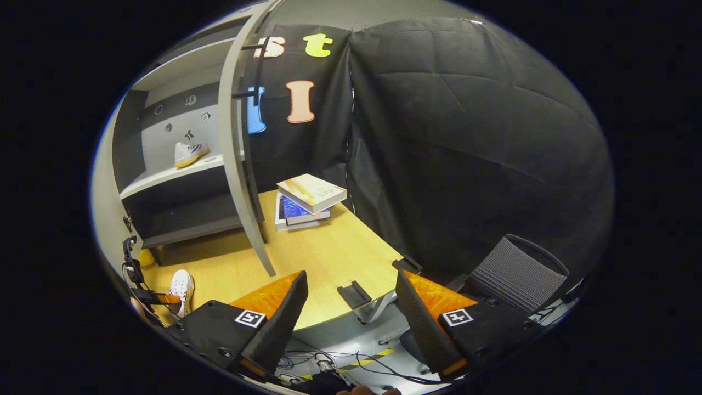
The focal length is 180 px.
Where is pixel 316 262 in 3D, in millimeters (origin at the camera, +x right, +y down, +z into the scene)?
(-105, 208, 495)

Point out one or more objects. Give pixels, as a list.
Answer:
- cabinet [181,170]

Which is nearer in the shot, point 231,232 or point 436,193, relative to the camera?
point 231,232

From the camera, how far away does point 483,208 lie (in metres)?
0.556

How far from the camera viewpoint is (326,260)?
0.508m

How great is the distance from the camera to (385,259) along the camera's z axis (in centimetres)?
52.9

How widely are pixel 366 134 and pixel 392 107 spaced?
0.257 m

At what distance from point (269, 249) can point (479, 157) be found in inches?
32.22

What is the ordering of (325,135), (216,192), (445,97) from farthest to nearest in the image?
(325,135)
(216,192)
(445,97)

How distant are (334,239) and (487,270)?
0.697m

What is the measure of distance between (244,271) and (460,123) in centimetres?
91.5

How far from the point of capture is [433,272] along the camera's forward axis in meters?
0.866

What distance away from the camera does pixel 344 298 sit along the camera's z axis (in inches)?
15.66

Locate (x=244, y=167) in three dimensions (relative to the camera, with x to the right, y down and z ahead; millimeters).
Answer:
(-267, -97, 371)

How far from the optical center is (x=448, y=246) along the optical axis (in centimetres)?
74.4

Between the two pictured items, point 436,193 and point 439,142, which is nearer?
point 439,142

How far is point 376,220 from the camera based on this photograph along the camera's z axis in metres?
1.036

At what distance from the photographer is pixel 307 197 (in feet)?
2.039
